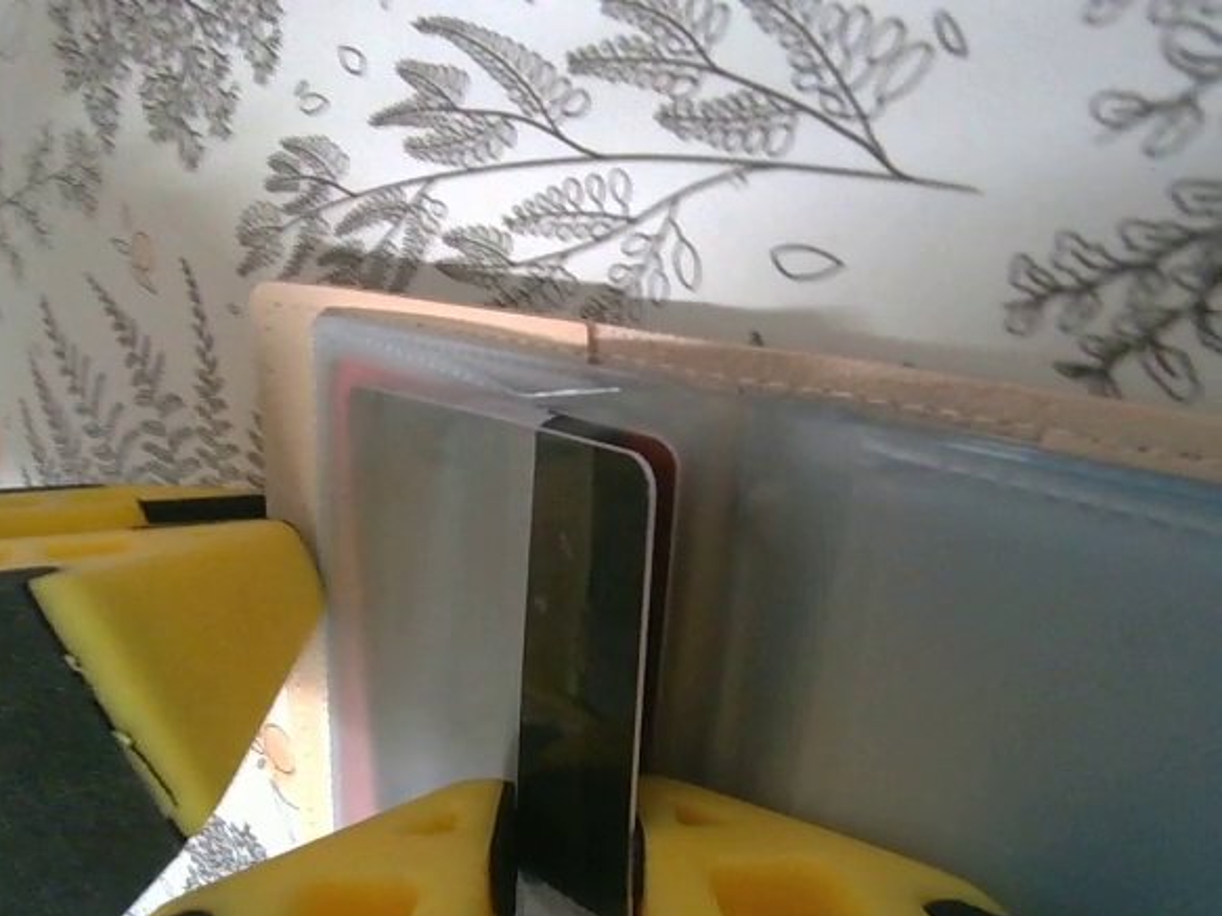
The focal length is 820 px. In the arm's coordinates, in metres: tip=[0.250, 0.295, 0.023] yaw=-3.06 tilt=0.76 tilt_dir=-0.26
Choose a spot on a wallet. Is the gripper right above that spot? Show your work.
Wallet: pixel (940, 638)
Where the gripper would land: (567, 814)
Error right in the picture ~ 0.036 m
Error up in the picture ~ 0.028 m
Picture right, in the arm's axes = (cos(yaw), sin(yaw)) = (cos(-3.06), sin(-3.06)) = (-0.997, -0.082)
Picture up, in the arm's axes = (-sin(yaw), cos(yaw)) = (0.082, -0.997)
Move = error right * picture right + error up * picture up = 0.036 * (-0.997, -0.082) + 0.028 * (0.082, -0.997) = (-0.034, -0.031) m
Goal = tip + move = (0.250, 0.295) + (-0.034, -0.031) = (0.216, 0.264) m
Length of the move = sqrt((-0.034)**2 + (-0.031)**2) = 0.046 m
Lined up (within 0.02 m)? 0.046 >= 0.02, so no
